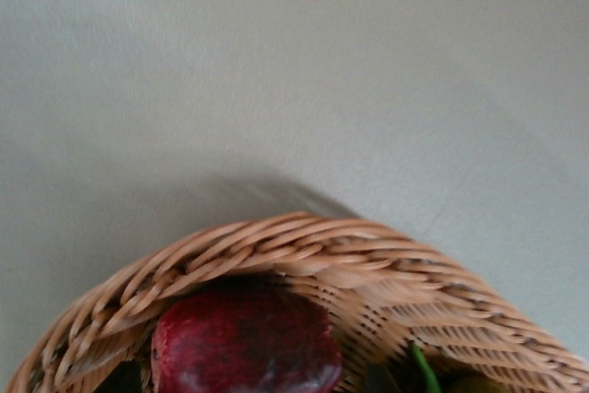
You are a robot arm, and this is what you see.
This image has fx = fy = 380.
Please report the left/right offset of the spot near (x=240, y=374) from the gripper.
=> Left: 0.003 metres.
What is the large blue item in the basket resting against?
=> The large item in the basket is dark red, not blue, and it sits near the basket's inner wall.
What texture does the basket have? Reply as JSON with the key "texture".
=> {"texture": "woven"}
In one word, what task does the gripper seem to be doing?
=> Grasping
